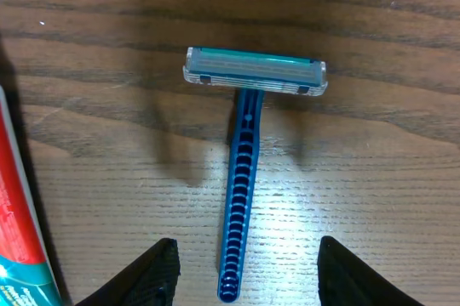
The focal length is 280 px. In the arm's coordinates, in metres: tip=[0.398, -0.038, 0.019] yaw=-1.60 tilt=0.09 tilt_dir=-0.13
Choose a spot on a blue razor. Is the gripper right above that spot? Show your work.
Blue razor: at (240, 195)
Spot straight below the gripper: (237, 218)
Offset right in the image ≈ 0.001 m
Offset up in the image ≈ 0.011 m
Image right, in the arm's axes = (cos(yaw), sin(yaw)) = (cos(-1.60), sin(-1.60)) = (-0.029, -1.000)
Image up, in the arm's axes = (-sin(yaw), cos(yaw)) = (1.000, -0.029)
Move = offset right * image right + offset up * image up = 0.001 * (-0.029, -1.000) + 0.011 * (1.000, -0.029) = (0.011, -0.001) m
Goal = tip + move = (0.398, -0.038) + (0.011, -0.001) = (0.409, -0.039) m
Length of the move = sqrt(0.011^2 + (-0.001)^2) = 0.011 m
Lined up (within 0.02 m)? 0.011 < 0.02, so yes
